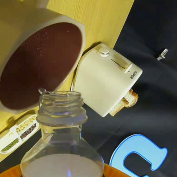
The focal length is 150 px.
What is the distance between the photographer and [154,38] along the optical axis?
97.2 cm

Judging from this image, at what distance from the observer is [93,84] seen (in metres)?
0.423

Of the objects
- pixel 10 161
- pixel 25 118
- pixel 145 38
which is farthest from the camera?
pixel 145 38

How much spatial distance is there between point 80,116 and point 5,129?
1.022 ft

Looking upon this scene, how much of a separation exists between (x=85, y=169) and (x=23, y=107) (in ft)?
0.213

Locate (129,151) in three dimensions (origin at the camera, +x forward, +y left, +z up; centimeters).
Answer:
(66.0, -21.4, -35.0)

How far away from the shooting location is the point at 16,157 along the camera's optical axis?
0.523m

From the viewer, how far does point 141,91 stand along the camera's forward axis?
88.1 cm

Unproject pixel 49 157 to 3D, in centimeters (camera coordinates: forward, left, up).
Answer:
(8.5, 2.4, -5.2)

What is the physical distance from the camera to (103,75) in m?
0.384

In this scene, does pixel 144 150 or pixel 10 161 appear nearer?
pixel 10 161

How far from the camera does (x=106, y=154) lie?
631 millimetres

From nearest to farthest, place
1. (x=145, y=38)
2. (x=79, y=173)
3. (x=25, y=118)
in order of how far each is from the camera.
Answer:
1. (x=79, y=173)
2. (x=25, y=118)
3. (x=145, y=38)

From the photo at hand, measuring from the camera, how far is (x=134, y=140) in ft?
2.294

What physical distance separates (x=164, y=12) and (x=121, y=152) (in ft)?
3.394

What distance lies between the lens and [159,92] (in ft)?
3.006

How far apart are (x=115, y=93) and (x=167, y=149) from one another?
633mm

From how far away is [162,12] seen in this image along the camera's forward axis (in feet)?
2.640

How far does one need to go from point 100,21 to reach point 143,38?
0.813 meters

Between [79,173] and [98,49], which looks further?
[98,49]

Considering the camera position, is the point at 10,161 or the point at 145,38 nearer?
the point at 10,161

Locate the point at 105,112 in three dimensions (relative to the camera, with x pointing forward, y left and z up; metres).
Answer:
(0.482, -0.056, -0.088)

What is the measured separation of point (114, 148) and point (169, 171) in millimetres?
405
